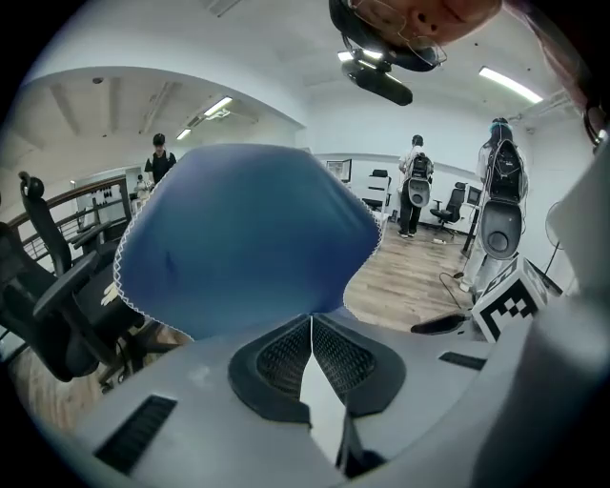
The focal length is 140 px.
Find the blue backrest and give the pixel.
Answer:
(249, 239)

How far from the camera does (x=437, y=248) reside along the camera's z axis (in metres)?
1.64

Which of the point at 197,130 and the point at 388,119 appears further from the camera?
the point at 197,130

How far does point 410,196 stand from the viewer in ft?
6.08

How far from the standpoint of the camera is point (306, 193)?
0.25m

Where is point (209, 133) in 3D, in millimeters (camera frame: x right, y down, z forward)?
(-3287, -3678, 3561)

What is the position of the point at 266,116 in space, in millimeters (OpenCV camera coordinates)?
(-1141, -3542, 3163)

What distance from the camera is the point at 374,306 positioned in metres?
0.86

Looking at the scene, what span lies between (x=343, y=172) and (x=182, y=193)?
307.3 cm

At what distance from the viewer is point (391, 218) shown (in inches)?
116.01

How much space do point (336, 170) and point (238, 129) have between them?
353.3 centimetres

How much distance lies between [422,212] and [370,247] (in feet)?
11.16

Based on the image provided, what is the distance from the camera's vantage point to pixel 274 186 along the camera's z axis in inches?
8.92

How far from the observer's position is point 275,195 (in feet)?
0.75

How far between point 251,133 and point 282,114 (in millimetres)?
2099

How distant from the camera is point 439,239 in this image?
6.402 feet

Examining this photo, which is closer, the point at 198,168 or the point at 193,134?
the point at 198,168

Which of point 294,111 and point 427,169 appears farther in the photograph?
point 294,111
